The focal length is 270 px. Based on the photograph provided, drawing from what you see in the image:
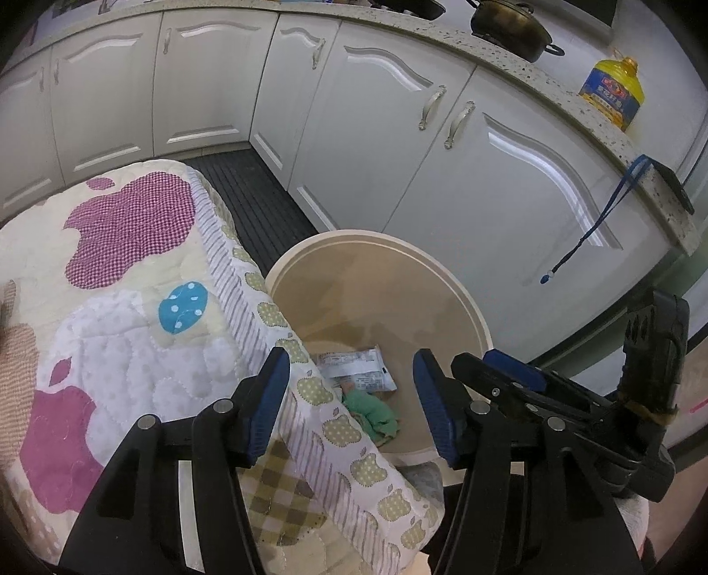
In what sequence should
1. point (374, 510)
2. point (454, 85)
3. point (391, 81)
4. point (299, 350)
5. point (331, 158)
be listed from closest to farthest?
point (374, 510)
point (299, 350)
point (454, 85)
point (391, 81)
point (331, 158)

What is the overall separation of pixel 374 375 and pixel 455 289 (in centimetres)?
20.0

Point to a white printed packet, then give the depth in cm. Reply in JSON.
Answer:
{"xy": [354, 371], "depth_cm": 43.6}

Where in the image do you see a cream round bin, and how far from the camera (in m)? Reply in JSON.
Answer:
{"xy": [376, 235], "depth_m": 0.342}

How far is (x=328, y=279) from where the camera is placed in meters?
0.35

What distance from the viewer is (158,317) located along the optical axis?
127 millimetres

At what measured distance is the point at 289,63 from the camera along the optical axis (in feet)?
2.30

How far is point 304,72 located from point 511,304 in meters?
0.87

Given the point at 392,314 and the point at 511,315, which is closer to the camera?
the point at 392,314

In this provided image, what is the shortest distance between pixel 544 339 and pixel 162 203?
58.6 cm

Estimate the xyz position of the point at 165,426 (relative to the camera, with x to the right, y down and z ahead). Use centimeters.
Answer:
(-6.1, 4.5, 6.4)

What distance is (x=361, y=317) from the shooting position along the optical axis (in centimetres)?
44.0

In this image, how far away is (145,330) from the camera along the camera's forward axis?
11.9cm

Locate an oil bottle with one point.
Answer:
[614,94]

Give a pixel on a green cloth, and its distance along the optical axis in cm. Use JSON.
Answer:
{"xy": [373, 413], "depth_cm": 37.6}

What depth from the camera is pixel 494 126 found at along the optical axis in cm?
36.5

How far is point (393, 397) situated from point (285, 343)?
13.68 inches

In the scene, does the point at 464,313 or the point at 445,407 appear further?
the point at 464,313

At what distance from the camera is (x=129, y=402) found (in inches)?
3.74

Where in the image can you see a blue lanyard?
(594, 225)

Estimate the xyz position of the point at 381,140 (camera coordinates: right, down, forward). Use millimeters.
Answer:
(64, -337, 564)

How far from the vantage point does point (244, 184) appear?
98.5 cm

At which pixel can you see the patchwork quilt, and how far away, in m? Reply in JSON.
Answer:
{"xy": [132, 274], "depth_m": 0.133}
